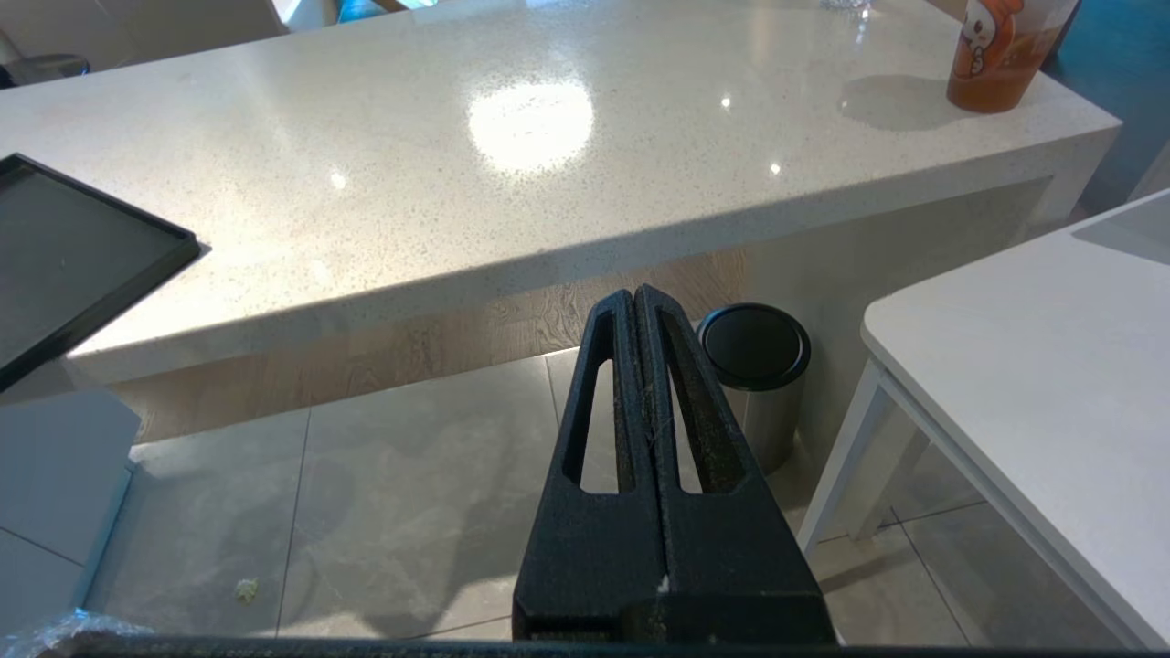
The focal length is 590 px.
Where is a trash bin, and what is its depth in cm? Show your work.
Pixel: (753, 339)
Opposite edges: (736, 304), (796, 427)
Apparent size = √((796 − 736)² + (427 − 304)²) = 137 px
True size ≈ 25.3 cm
Distance from the camera = focal length × true size / apparent size = 590 × 25.3 / 137 = 109.0 cm
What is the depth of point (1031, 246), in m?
0.547
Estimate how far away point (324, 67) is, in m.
0.743
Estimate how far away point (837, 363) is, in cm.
97.4
